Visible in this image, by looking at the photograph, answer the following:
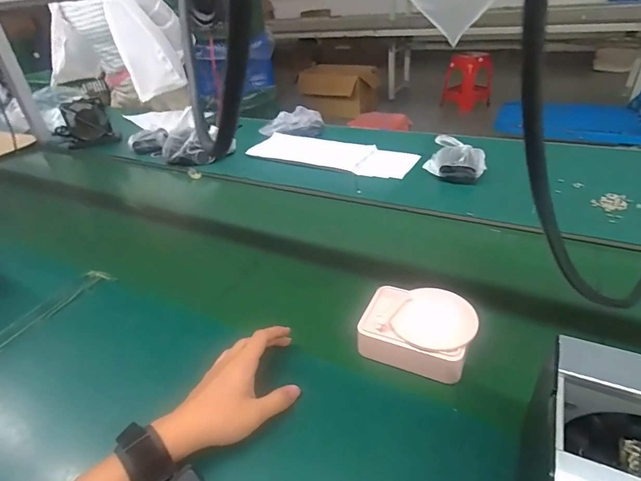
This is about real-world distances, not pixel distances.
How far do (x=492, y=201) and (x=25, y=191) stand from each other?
4.364ft

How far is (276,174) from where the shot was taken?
0.929 m

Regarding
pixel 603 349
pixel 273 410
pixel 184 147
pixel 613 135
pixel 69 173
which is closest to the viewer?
pixel 603 349

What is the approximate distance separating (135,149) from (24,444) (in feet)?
2.640

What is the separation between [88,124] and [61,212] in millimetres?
329

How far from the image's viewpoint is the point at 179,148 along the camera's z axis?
1035 millimetres

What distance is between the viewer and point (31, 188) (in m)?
1.226

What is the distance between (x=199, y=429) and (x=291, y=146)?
791 mm

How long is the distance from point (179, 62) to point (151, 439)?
1467mm

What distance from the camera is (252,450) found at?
39.9 centimetres

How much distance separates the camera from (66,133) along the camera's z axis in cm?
124.5

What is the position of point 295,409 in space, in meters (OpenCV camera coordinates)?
(-0.027, 0.188, 0.435)

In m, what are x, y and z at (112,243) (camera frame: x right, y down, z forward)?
(-0.812, 0.011, 1.537)

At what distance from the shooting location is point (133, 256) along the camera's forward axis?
159.2 cm

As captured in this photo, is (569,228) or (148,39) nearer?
(569,228)

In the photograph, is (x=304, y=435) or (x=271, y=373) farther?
(x=271, y=373)

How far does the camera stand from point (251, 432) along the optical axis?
0.404 m

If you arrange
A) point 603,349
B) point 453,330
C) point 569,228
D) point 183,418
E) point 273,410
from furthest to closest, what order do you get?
point 569,228 → point 453,330 → point 273,410 → point 183,418 → point 603,349

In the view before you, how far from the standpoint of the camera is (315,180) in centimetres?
88.9

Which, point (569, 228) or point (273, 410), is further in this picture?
point (569, 228)

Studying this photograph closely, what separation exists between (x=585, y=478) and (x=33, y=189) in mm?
1485

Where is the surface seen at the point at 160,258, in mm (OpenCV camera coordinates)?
(-651, 73, 1601)

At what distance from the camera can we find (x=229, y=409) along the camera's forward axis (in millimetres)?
394
